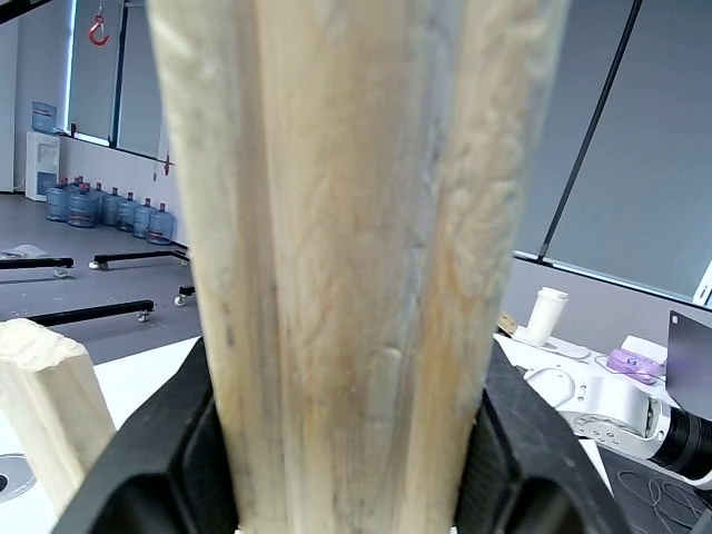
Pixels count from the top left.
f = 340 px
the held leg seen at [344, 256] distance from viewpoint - 5.8 centimeters
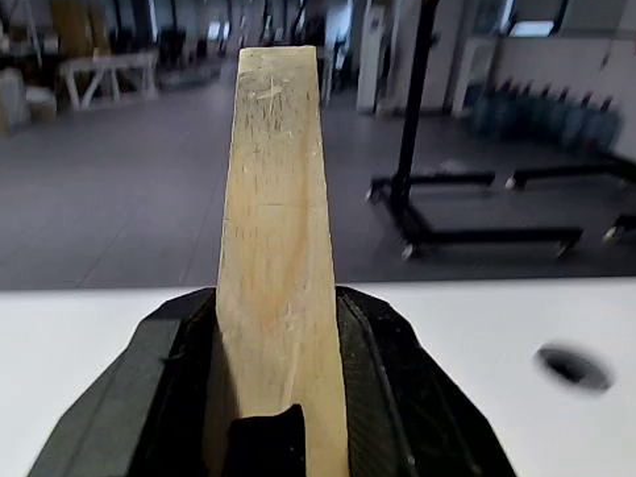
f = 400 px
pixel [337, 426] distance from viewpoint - 7.3 centimeters
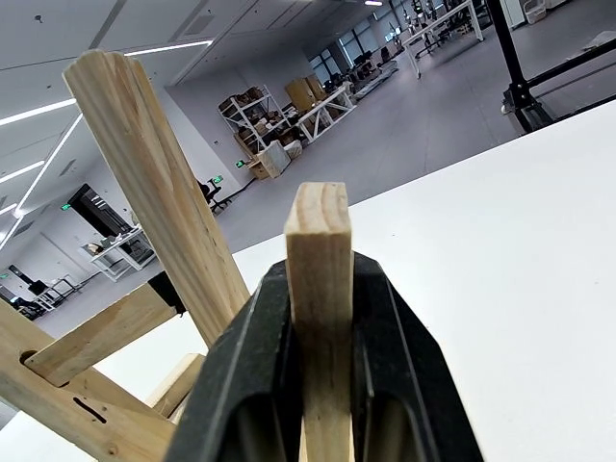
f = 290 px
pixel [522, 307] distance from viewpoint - 18.7 centimeters
